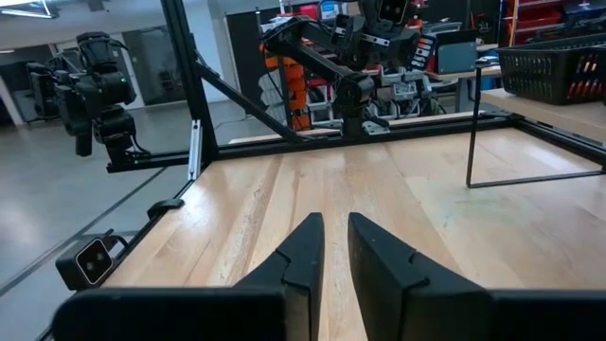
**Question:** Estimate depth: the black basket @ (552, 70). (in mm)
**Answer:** 292 millimetres

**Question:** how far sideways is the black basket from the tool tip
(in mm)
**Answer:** 227 millimetres right

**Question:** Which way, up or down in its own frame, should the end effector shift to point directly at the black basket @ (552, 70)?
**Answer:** up

